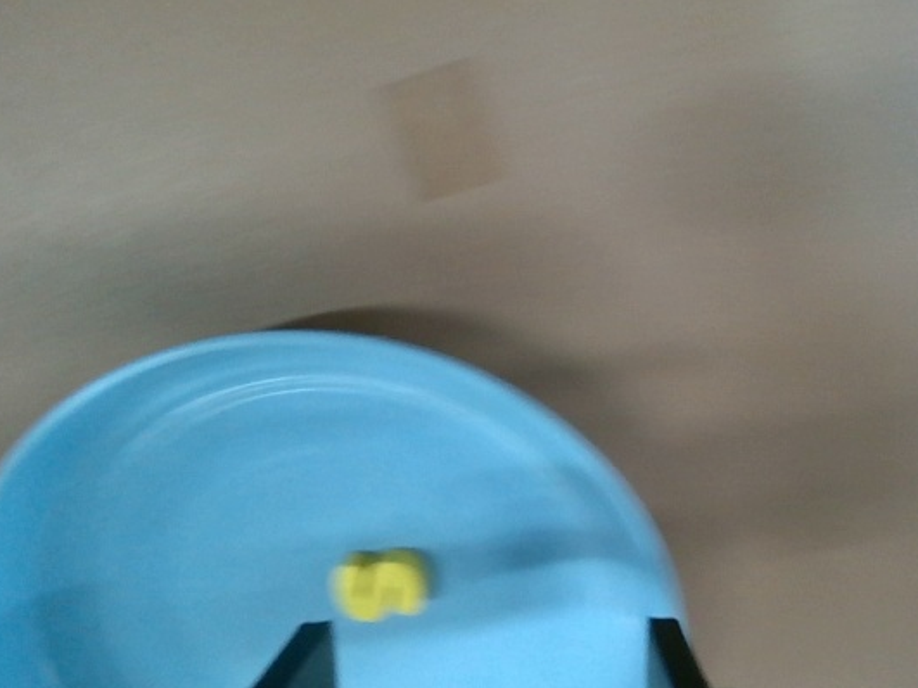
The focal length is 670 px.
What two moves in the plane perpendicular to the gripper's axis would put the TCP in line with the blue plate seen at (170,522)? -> left by 9.5 cm, then up by 2.2 cm
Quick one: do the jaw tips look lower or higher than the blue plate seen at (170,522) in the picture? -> lower
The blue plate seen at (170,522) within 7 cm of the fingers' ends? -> nope
